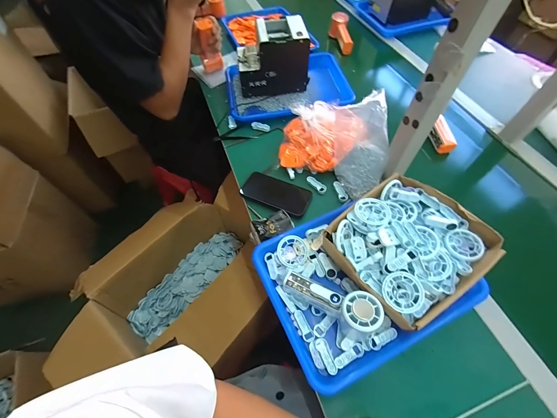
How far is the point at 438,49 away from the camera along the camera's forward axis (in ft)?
1.178

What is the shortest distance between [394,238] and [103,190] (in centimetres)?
135.4

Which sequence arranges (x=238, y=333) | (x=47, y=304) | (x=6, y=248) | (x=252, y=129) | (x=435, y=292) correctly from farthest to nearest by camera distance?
(x=47, y=304), (x=6, y=248), (x=252, y=129), (x=238, y=333), (x=435, y=292)

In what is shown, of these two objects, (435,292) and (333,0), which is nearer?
(435,292)

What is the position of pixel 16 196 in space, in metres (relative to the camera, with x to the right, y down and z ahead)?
(-0.926, -0.044, 0.917)

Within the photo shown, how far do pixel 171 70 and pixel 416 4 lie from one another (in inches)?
30.01

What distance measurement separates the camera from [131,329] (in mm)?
781

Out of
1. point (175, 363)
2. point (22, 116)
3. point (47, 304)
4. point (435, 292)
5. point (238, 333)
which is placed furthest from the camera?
point (47, 304)

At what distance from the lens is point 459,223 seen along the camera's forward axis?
450 mm

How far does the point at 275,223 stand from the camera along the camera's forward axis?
1.663ft

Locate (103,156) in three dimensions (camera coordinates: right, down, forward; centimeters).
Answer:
(-76.2, -22.8, 113.2)

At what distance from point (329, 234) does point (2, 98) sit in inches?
46.92

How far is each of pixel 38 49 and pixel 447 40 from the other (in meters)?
1.934

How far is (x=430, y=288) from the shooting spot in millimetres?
393

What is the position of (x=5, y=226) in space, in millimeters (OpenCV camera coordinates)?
(-920, 60, 871)

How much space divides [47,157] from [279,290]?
129.5 centimetres

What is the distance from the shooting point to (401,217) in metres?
0.448

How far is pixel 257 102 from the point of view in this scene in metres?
0.722

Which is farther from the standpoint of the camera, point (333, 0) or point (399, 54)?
point (333, 0)

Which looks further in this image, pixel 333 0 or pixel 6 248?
pixel 333 0

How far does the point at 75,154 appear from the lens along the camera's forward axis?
1.090 m

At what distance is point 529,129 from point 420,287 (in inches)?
19.30

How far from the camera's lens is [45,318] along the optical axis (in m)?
1.210
